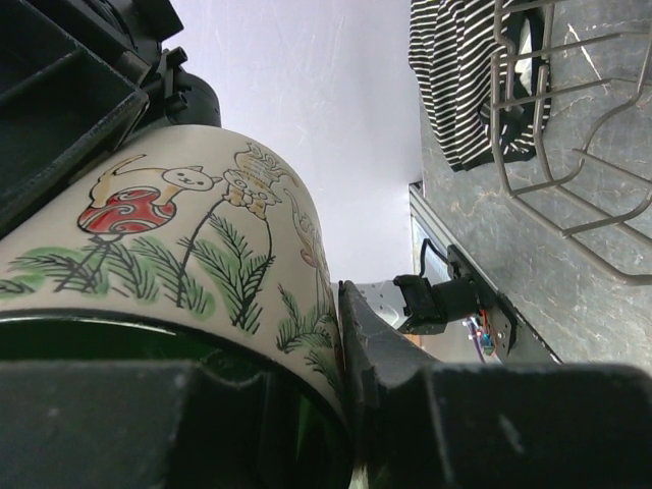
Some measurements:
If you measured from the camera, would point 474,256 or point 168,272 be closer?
point 168,272
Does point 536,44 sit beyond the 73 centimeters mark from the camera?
no
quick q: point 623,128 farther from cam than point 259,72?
no
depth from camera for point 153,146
12.1 centimeters
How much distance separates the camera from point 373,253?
95.0 centimeters
